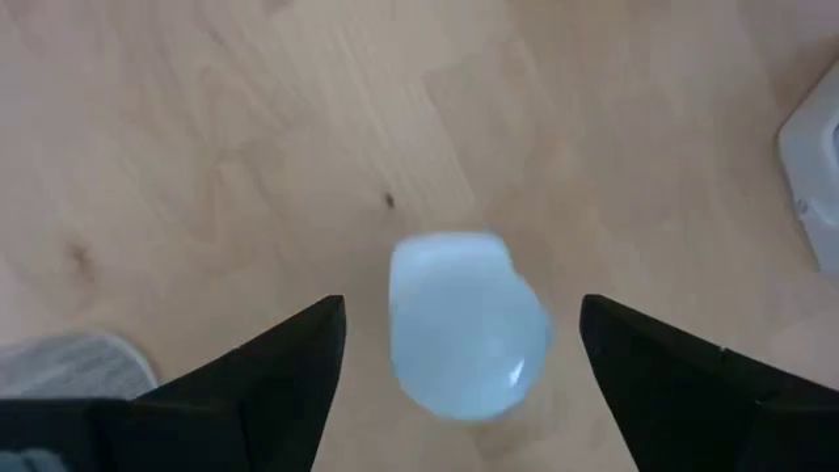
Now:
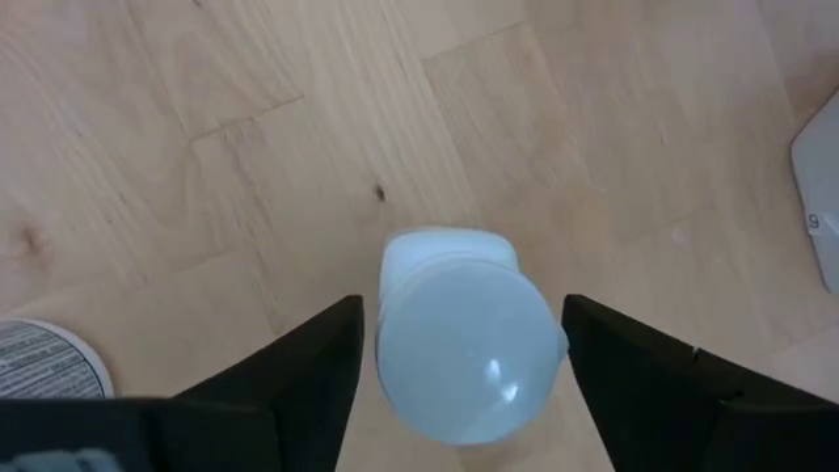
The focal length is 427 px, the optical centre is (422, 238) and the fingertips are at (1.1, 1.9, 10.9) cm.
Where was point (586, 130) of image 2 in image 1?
[579, 132]
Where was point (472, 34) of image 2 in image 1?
[468, 50]
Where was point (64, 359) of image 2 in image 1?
[119, 365]
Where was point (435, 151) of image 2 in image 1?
[438, 159]
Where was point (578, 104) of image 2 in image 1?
[570, 108]
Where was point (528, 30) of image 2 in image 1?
[521, 43]
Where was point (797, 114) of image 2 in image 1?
[782, 106]
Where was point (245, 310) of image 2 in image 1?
[271, 312]
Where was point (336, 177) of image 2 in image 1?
[348, 188]
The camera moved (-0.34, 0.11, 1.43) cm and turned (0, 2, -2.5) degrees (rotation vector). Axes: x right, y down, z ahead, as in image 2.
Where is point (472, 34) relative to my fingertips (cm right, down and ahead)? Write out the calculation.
Match in image 1: (468, 50)
Lens distortion: small
Without the rotation = (468, 50) rotated by (0, -2, 2.5) degrees = (461, 53)
Parallax in y = 53 - 34 = 19 px
Pixels from centre = 53 - 238 = -185 px
Depth = (focal length * move down - pixels from centre * move ahead) / parallax = (427 * 0.11 - (-185) * 1.43) / 19 = (46.97 - (-264.55)) / 19 = 311.52 / 19 = 16.4 cm
Right of the camera = (x - centre x) * depth / focal length = (472 - 422) * 16.4 / 427 = 1.9 cm
Down from the camera = (y - centre y) * depth / focal length = (34 - 238) * 16.4 / 427 = -7.8 cm
From the fingertips = (right, down, depth) - fingertips = (1.9, -7.8, 16.4) - (1.1, 1.9, 10.9) = (0.8, -9.7, 5.5) cm
If I closed now, would that point be between the fingertips? no
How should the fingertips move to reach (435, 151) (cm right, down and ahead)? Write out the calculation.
Match in image 1: (438, 159)
Lens distortion: small
Without the rotation = (438, 159) rotated by (0, -2, 2.5) degrees = (427, 160)
Parallax in y = 160 - 151 = 9 px, too small to triangulate
Depth: about 16.9 cm
Right of the camera = (x - centre x) * depth / focal length = (435 - 422) * 16.9 / 427 = 0.5 cm
Down from the camera = (y - centre y) * depth / focal length = (151 - 238) * 16.9 / 427 = -3.4 cm
From the fingertips = (right, down, depth) - fingertips = (0.5, -3.4, 16.9) - (1.1, 1.9, 10.9) = (-0.6, -5.3, 6.0) cm
If I closed now, would that point be between the fingertips? no
